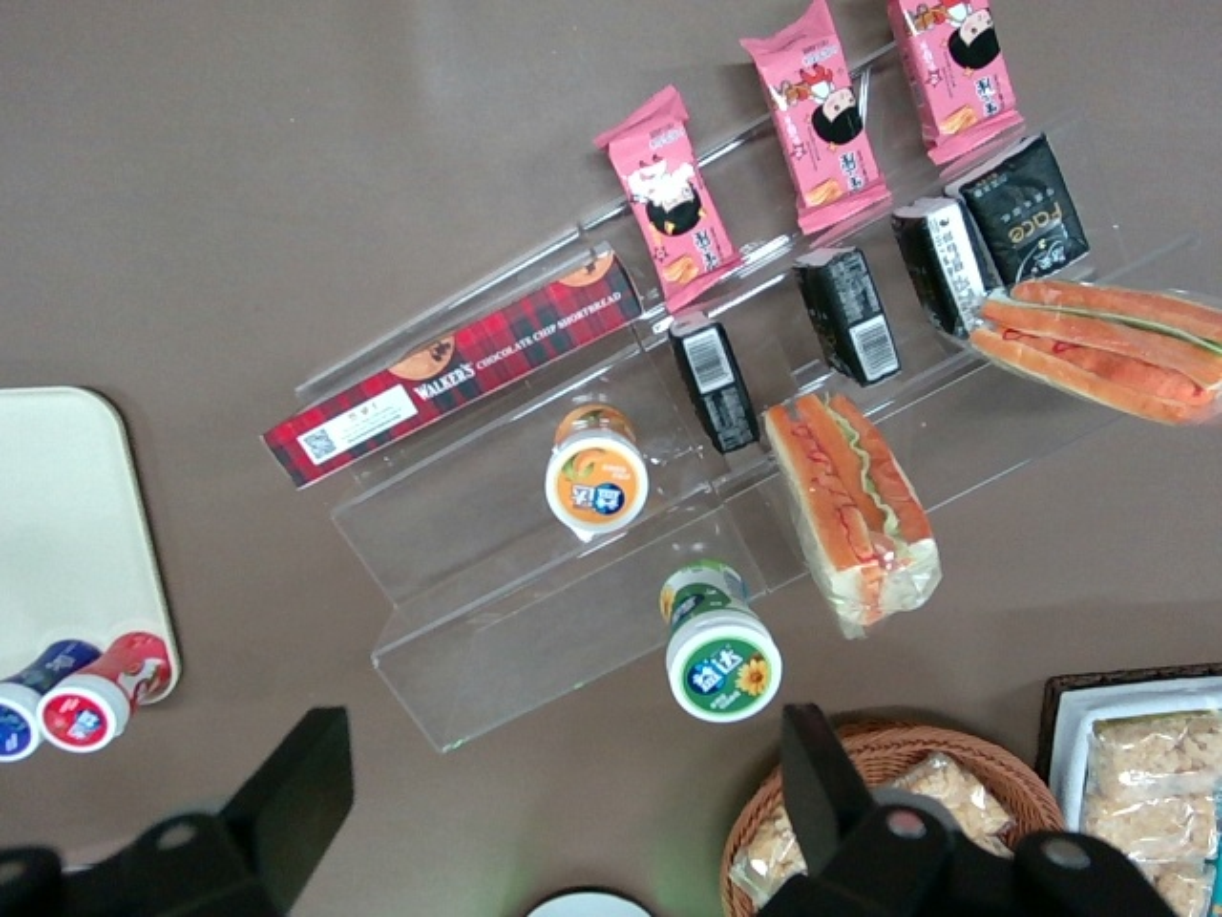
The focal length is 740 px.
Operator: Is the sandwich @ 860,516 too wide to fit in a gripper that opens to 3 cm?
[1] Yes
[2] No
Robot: [1] Yes
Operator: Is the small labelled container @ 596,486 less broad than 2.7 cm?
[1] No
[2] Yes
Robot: [1] No
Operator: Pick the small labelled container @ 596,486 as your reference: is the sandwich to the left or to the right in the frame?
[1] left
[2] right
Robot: [2] right
